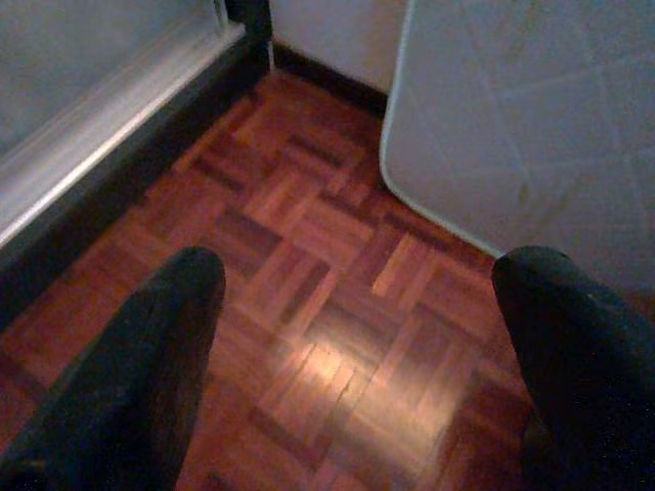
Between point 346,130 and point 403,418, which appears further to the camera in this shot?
point 346,130

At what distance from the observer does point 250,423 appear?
1.880 feet

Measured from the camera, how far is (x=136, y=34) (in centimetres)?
67.8

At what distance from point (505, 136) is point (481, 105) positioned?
49mm

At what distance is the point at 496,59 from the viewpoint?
0.436 meters

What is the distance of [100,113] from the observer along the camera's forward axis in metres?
0.673

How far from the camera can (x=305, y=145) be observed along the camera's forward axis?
31.25 inches

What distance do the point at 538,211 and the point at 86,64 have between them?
2.315ft

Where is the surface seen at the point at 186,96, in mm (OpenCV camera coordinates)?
(-259, -267, 737)

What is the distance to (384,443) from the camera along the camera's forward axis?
0.568m

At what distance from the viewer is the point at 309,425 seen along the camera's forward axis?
57.6cm

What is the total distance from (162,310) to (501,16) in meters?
0.448

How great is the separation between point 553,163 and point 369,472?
45.9cm

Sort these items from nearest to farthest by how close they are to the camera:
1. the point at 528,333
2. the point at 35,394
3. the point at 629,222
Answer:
the point at 528,333, the point at 629,222, the point at 35,394

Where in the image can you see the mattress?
(490, 133)

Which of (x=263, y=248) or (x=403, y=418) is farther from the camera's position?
(x=263, y=248)

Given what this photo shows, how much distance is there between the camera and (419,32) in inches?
18.17

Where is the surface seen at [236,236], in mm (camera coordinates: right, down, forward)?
(-161, -16, 704)
